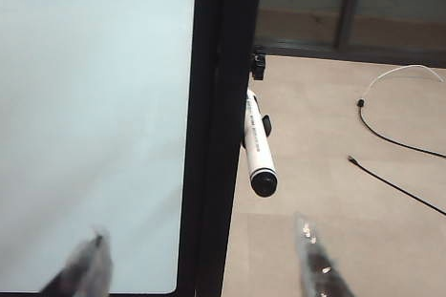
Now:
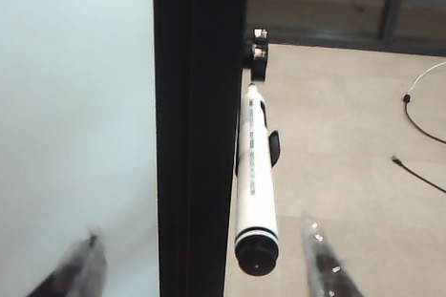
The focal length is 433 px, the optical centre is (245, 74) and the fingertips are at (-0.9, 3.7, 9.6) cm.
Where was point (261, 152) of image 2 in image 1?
[260, 127]
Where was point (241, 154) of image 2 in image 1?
[246, 129]
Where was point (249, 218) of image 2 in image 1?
[258, 163]
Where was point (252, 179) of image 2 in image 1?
[256, 142]
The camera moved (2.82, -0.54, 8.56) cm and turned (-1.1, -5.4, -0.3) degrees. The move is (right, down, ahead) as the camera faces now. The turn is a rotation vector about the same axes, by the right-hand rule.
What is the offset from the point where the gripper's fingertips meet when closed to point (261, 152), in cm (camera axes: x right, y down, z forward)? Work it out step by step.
Match in image 1: (260, 127)
Lens distortion: small
Without the rotation = (260, 127) rotated by (1.1, 5.4, 0.3) degrees = (301, 119)
Shift in x = 301 - 261 = 40 px
Pixels from centre = 301 - 245 = 56 px
Depth = (focal length * move right - pixels from centre * move ahead) / shift = (433 * 2.82 - 56 * 8.56) / 40 = (1221.06 - 479.36) / 40 = 741.7 / 40 = 18.5 cm
Right of the camera = (x - centre x) * depth / focal length = (261 - 245) * 18.5 / 433 = 0.7 cm
Down from the camera = (y - centre y) * depth / focal length = (152 - 74) * 18.5 / 433 = 3.3 cm
From the fingertips = (right, down, depth) - fingertips = (0.7, 3.3, 18.5) - (-0.9, 3.7, 9.6) = (1.6, -0.4, 8.9) cm
If I closed now, would that point be between the fingertips? no
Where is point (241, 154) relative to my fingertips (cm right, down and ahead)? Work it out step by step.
Match in image 1: (246, 129)
Lens distortion: small
Without the rotation = (246, 129) rotated by (1.1, 5.4, 0.3) degrees = (287, 121)
Shift in x = 287 - 241 = 46 px
Pixels from centre = 287 - 245 = 42 px
Depth = (focal length * move right - pixels from centre * move ahead) / shift = (433 * 2.82 - 42 * 8.56) / 46 = (1221.06 - 359.52) / 46 = 861.54 / 46 = 18.7 cm
Right of the camera = (x - centre x) * depth / focal length = (241 - 245) * 18.7 / 433 = -0.2 cm
Down from the camera = (y - centre y) * depth / focal length = (154 - 74) * 18.7 / 433 = 3.5 cm
From the fingertips = (right, down, depth) - fingertips = (-0.2, 3.5, 18.7) - (-0.9, 3.7, 9.6) = (0.7, -0.2, 9.1) cm
If I closed now, would that point be between the fingertips? no
